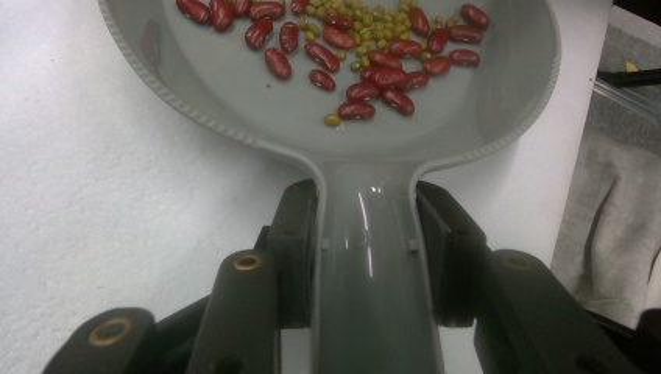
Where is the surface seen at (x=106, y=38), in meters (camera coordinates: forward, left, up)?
(0.134, 0.090, 0.060)

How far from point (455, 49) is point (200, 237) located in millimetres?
154

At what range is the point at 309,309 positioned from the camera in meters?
0.078

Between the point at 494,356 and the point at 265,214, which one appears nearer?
the point at 494,356

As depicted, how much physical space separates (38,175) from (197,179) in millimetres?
50

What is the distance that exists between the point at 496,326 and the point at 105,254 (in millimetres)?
110

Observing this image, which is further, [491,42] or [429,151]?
[491,42]

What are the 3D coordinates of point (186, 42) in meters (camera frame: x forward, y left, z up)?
(0.130, 0.056, 0.056)

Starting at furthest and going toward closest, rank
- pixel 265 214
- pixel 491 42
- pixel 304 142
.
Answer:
pixel 491 42 → pixel 304 142 → pixel 265 214

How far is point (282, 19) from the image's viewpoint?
0.510ft

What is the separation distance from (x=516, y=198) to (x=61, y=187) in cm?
18.2

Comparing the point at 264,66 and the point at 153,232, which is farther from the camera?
the point at 264,66

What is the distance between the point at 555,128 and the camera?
179 millimetres

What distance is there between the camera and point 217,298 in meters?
0.060

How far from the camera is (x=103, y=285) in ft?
0.333

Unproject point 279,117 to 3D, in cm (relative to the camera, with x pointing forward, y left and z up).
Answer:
(12.6, 1.9, 2.6)

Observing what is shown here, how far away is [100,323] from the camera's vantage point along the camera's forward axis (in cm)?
5.7

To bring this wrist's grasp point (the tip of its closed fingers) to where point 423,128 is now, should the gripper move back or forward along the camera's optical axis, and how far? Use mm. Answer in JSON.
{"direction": "forward", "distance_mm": 29}

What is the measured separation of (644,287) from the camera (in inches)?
10.92

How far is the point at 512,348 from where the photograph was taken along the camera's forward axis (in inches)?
2.19

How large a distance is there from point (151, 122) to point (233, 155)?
40 millimetres

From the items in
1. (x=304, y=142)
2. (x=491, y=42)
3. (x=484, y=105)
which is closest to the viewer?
(x=304, y=142)

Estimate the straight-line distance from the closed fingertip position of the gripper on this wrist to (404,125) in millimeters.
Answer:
49

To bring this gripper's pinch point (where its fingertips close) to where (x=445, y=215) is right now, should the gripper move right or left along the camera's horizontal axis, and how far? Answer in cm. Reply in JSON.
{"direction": "right", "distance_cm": 1.8}

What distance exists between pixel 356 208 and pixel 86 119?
0.103 m

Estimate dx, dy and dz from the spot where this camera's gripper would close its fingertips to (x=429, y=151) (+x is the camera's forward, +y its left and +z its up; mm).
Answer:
(14, -28, 21)

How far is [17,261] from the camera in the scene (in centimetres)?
10.0
